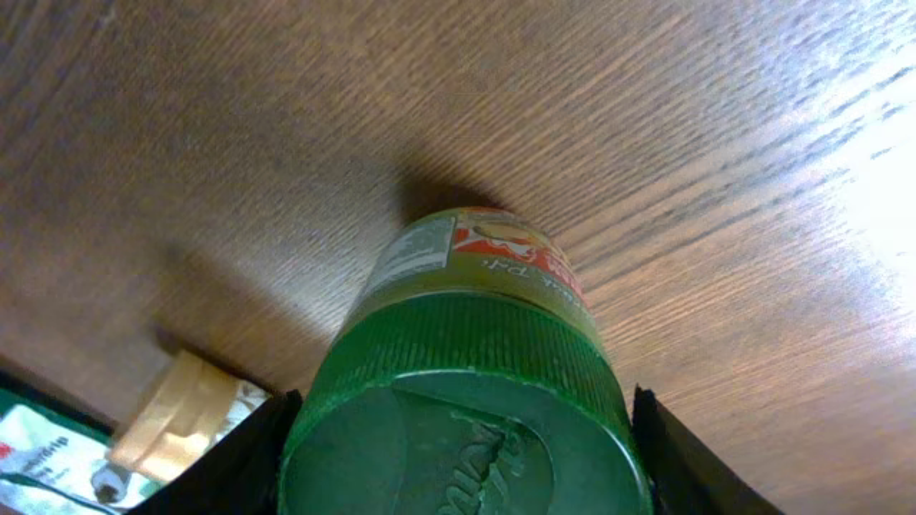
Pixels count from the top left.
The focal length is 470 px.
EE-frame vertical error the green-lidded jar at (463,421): Up: 1.1 centimetres.
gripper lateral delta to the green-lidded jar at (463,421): Right: 0.2 centimetres.
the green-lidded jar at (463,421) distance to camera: 8.2 centimetres.
